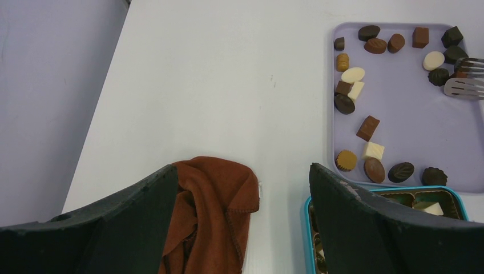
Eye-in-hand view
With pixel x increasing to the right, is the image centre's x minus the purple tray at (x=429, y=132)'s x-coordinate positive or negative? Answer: negative
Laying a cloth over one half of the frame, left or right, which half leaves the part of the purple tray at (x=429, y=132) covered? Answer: right
